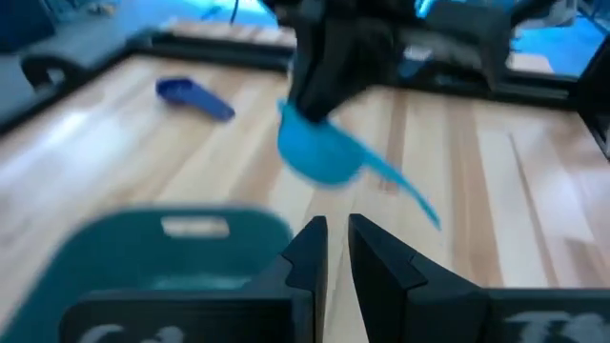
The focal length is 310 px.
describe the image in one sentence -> A black gripper at the top holds a light blue measuring cup above a wooden table, with a dark blue scoop-like cup and a teal bin on the table and an empty pair of black jaws in the foreground.
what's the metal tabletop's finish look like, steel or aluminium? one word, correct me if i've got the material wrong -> Wood
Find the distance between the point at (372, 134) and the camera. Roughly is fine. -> Approx. 41 centimetres.
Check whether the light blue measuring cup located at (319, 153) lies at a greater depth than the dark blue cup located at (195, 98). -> No.
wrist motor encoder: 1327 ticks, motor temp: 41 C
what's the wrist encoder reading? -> 1327 ticks
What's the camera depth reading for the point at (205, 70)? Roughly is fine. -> Approx. 53 centimetres.
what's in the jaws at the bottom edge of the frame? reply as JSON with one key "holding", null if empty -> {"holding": null}
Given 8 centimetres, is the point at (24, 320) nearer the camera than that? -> No.
